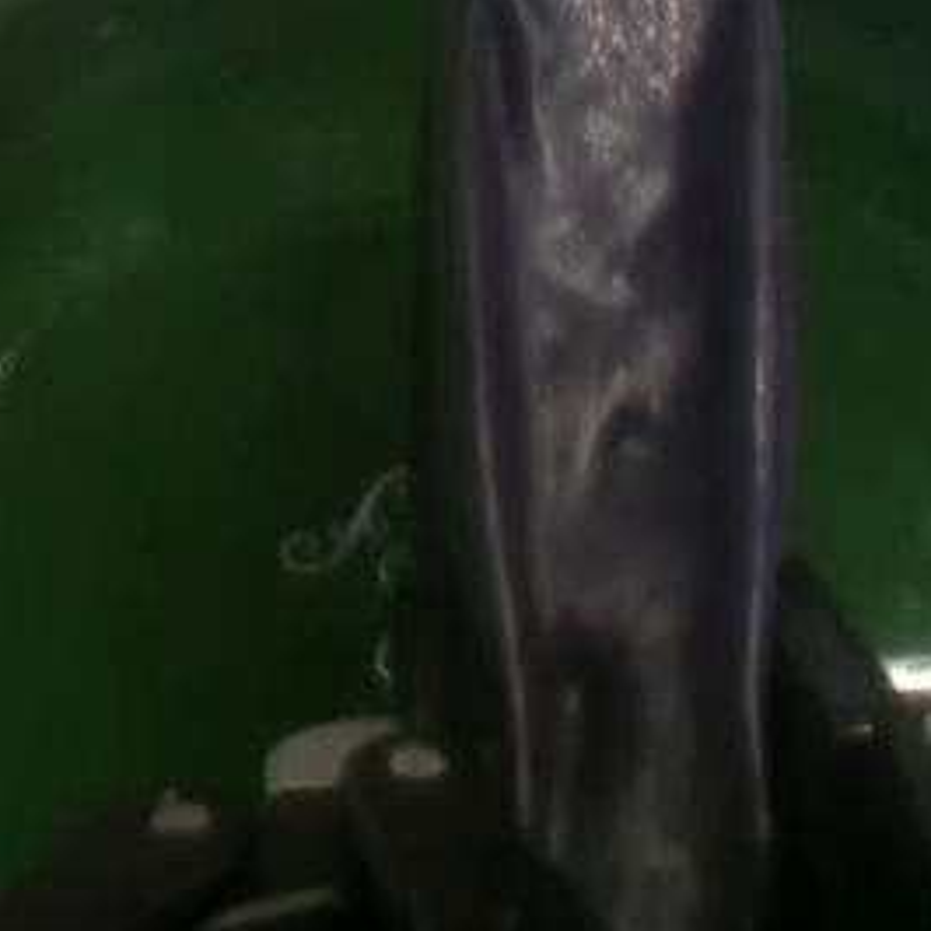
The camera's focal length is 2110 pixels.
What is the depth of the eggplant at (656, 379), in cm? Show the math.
Physical span ≈ 2.9 cm
Edge pixels: (439, 378), (789, 380)
Apparent span = √((789 − 439)² + (380 − 378)²) = 350 px
Depth = focal length × physical span / apparent span = 2110 × 2.9 / 350 = 17.5 cm
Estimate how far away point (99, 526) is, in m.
0.286
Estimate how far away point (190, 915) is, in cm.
12.6
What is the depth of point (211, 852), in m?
0.130
